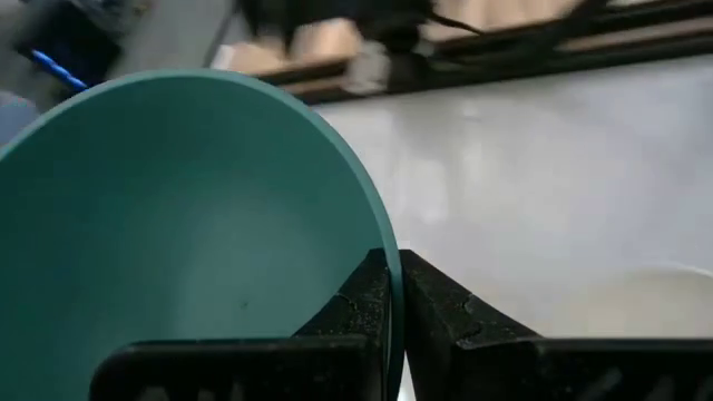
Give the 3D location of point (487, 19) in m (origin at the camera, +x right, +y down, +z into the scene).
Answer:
(0.171, -0.247, 0.479)

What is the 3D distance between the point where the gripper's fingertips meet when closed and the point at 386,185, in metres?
0.315

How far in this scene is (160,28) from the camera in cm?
264.5

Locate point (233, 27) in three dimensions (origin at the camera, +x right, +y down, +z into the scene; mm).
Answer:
(-795, -1113, 2255)

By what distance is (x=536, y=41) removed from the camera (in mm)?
381

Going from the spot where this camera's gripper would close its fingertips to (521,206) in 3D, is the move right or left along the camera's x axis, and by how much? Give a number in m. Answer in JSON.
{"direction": "right", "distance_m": 0.149}

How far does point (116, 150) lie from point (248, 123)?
0.053 metres

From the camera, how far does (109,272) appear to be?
142mm

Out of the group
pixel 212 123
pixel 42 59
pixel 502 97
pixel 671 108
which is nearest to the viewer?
pixel 212 123

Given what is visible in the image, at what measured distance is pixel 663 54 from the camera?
1.199 feet

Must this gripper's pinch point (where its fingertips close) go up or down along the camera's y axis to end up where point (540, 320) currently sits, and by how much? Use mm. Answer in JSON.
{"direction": "down", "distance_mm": 79}

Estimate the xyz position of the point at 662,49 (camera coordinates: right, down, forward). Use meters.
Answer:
(0.308, -0.157, 0.363)

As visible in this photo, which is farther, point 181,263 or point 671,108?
point 671,108

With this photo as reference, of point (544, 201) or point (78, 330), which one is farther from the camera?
point (544, 201)

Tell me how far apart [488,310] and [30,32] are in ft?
10.419

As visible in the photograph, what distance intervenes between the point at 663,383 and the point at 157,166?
154 mm

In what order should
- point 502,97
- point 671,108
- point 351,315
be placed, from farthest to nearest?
point 502,97 > point 671,108 > point 351,315

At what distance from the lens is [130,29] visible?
2.826 metres

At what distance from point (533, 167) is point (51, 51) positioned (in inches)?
120.94

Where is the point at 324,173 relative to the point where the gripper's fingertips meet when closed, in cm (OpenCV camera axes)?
(-2.2, -3.0, 1.4)

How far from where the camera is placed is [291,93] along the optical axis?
0.513 metres

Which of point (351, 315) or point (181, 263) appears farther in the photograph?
point (181, 263)

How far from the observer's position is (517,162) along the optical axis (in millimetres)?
378

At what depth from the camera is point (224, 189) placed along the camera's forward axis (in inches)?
5.69

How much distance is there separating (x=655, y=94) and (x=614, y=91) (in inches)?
1.37

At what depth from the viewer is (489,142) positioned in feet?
1.314

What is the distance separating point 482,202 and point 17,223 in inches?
13.69
